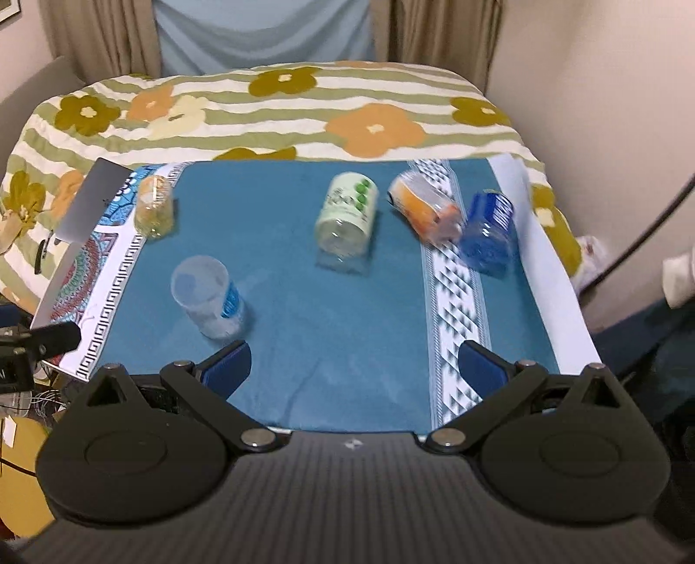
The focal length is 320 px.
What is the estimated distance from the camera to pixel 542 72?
2.685 feet

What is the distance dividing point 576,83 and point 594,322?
2.311ft

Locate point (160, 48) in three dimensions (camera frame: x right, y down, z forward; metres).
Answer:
(-1.008, -1.166, 1.181)

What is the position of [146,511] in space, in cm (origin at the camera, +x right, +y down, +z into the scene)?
(-3.2, 3.7, 3.2)

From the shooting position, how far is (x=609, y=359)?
337mm

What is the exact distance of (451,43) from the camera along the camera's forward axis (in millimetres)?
1188

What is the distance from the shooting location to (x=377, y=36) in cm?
121.2

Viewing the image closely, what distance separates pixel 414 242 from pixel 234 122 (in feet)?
2.616

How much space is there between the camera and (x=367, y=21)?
47.99 inches

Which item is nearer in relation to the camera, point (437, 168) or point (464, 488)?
point (464, 488)

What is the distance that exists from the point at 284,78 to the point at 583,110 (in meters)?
1.019

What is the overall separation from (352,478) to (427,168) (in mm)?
501

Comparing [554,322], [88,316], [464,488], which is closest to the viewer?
[464,488]

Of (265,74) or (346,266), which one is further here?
(265,74)

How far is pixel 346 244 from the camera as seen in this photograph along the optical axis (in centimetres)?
36.1

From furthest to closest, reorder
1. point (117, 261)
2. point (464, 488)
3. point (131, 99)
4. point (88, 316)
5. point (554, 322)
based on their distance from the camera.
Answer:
point (131, 99), point (117, 261), point (88, 316), point (554, 322), point (464, 488)

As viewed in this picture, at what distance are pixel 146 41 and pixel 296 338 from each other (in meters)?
1.725

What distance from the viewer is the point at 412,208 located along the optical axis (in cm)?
37.9

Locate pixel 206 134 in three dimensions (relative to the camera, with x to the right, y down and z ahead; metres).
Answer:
(-0.454, -0.421, 0.874)

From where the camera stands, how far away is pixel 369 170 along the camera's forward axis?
1.615 ft

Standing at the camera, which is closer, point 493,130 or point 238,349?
point 238,349

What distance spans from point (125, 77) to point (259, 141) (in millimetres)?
1079

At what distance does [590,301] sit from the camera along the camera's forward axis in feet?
2.448
